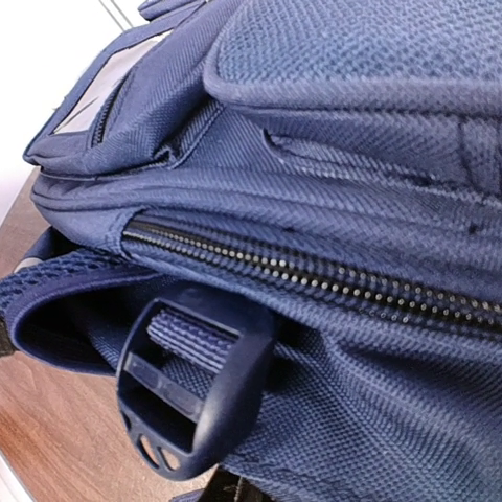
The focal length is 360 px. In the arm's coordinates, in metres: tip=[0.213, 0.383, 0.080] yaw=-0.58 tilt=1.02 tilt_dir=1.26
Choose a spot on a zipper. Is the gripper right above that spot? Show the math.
Zipper: pixel (391, 298)
Where the gripper would land: (287, 438)
Gap right in the picture ≈ 0.038 m
Gap up in the picture ≈ 0.018 m
Picture right, in the arm's axes = (cos(yaw), sin(yaw)) = (cos(-0.58), sin(-0.58)) = (0.836, -0.548)
Picture up, in the arm's axes = (-sin(yaw), cos(yaw)) = (0.548, 0.836)
Move = gap right × picture right + gap up × picture up = 0.038 × (0.836, -0.548) + 0.018 × (0.548, 0.836) = (0.042, -0.006) m
Target = tip + move = (0.213, 0.383) + (0.042, -0.006) = (0.255, 0.377) m
Length of the move = √(0.042² + (-0.006)²) = 0.042 m
Lined up (within 0.02 m)? 0.042 ≥ 0.02, so no
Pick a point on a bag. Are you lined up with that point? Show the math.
Bag: pixel (328, 213)
Where the gripper would land: (287, 438)
Gap right in the picture ≈ 0.032 m
Gap up in the picture ≈ 0.030 m
Picture right, in the arm's axes = (cos(yaw), sin(yaw)) = (cos(-0.58), sin(-0.58)) = (0.836, -0.548)
Picture up, in the arm's axes = (-sin(yaw), cos(yaw)) = (0.548, 0.836)
Move = gap right × picture right + gap up × picture up = 0.032 × (0.836, -0.548) + 0.030 × (0.548, 0.836) = (0.043, 0.008) m
Target = tip + move = (0.213, 0.383) + (0.043, 0.008) = (0.256, 0.391) m
Length of the move = √(0.043² + 0.008²) = 0.044 m
Lined up (within 0.02 m)? 0.044 ≥ 0.02, so no
